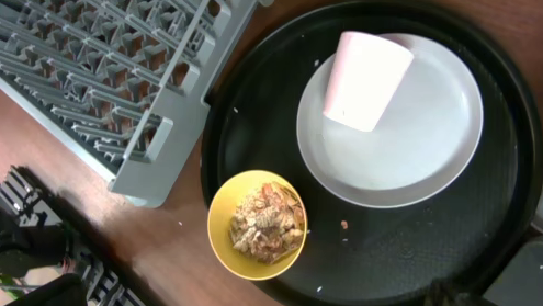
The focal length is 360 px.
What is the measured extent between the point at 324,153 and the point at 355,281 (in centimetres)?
14.7

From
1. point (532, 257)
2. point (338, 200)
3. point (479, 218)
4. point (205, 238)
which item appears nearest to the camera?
point (532, 257)

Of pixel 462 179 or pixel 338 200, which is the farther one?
pixel 338 200

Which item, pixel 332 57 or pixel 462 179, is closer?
pixel 462 179

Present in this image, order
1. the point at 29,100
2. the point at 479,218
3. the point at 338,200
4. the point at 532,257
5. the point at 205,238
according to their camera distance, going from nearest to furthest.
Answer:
the point at 532,257 < the point at 479,218 < the point at 338,200 < the point at 205,238 < the point at 29,100

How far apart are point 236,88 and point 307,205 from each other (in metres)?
0.181

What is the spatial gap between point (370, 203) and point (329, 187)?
0.047m

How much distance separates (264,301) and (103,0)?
527mm

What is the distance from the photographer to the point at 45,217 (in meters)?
0.557

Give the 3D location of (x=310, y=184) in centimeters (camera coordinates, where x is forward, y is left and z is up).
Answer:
(42.4, -4.6, -3.8)

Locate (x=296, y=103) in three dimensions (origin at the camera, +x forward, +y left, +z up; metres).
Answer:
(0.445, -0.031, 0.061)

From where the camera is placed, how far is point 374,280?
0.383 m

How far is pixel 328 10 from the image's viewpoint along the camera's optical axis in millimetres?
433

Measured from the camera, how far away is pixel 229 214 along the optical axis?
1.428ft

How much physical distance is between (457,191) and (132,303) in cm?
43.4

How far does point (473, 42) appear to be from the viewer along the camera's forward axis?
1.210 feet

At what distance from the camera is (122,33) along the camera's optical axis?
22.03 inches

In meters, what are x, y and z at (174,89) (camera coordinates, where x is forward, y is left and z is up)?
(0.419, 0.115, 0.075)

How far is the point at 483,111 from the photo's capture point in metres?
0.366

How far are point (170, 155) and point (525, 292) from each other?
0.404m

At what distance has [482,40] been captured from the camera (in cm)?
36.2

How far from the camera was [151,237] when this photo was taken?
0.501 m

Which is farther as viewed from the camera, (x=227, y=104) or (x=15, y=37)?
(x=15, y=37)
